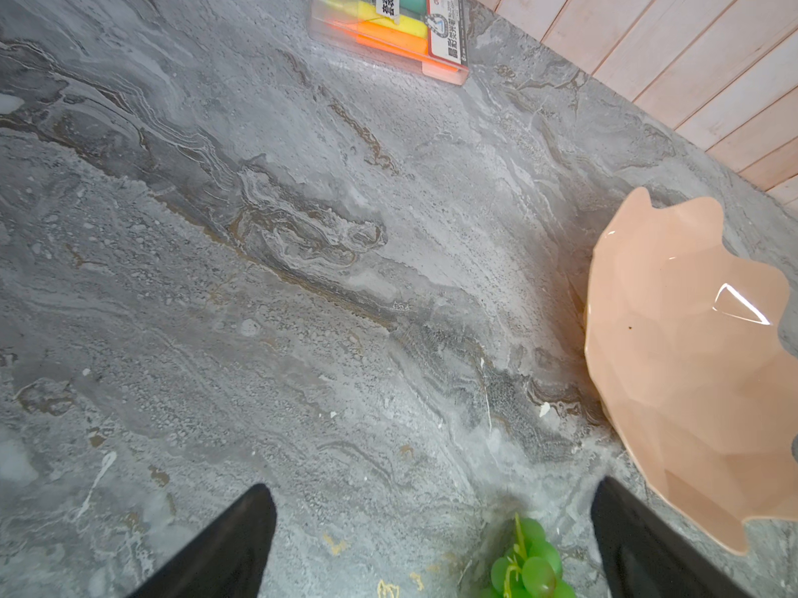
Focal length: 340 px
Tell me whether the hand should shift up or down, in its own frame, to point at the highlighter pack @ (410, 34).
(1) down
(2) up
2
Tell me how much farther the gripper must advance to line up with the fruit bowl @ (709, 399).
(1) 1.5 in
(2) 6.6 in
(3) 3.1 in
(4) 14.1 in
2
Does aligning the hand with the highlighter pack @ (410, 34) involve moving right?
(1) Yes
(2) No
2
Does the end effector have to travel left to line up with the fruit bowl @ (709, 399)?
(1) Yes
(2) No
2
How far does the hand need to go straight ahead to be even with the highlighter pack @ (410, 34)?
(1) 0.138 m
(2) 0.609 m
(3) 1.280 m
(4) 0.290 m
4
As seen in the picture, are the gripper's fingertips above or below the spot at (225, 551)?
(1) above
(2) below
1
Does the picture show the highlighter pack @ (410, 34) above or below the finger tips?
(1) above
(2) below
1
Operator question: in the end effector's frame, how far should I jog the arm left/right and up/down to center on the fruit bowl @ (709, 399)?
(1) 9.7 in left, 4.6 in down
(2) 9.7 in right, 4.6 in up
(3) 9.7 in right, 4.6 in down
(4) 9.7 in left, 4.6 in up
3
